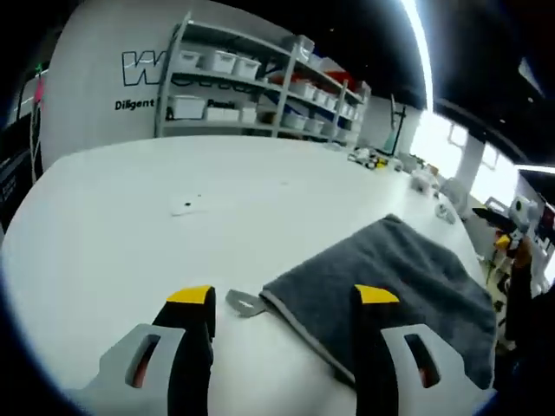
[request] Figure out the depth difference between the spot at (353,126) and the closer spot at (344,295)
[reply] about 4.017 metres
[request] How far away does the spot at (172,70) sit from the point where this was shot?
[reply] about 1.128 metres
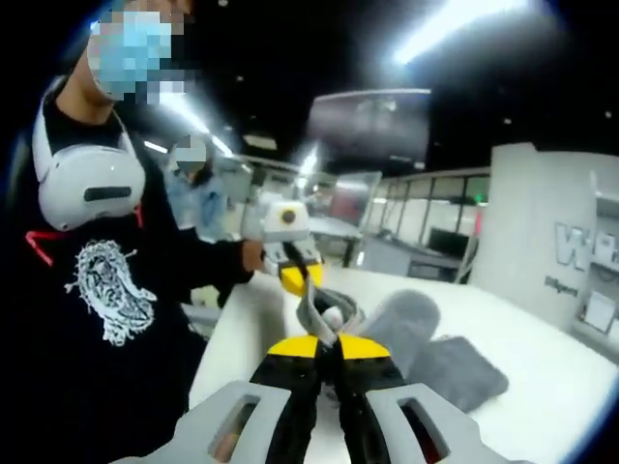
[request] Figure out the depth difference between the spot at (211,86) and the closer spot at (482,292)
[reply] about 1.278 metres
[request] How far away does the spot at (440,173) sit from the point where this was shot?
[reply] about 3.817 metres
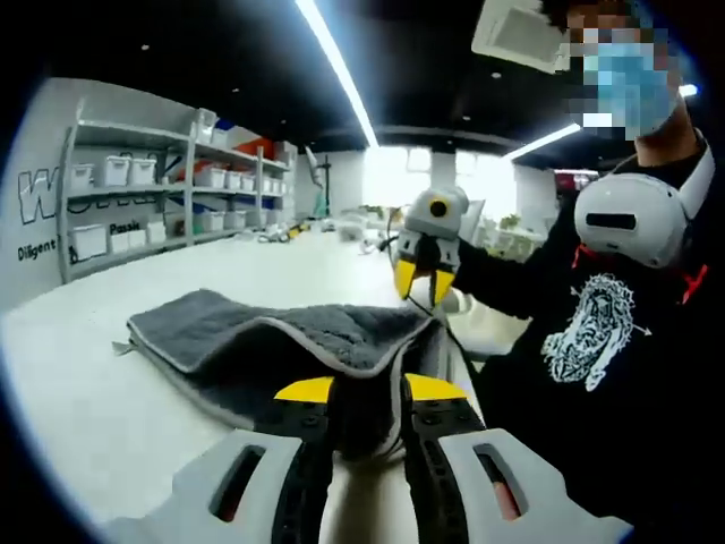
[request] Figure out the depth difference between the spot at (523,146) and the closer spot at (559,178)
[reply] about 1.760 metres
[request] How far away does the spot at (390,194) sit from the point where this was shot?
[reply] about 5.596 metres
